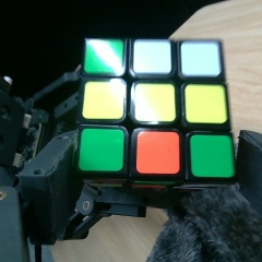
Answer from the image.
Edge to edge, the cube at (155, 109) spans 1.5 cm.
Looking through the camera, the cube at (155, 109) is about 8.6 cm away.
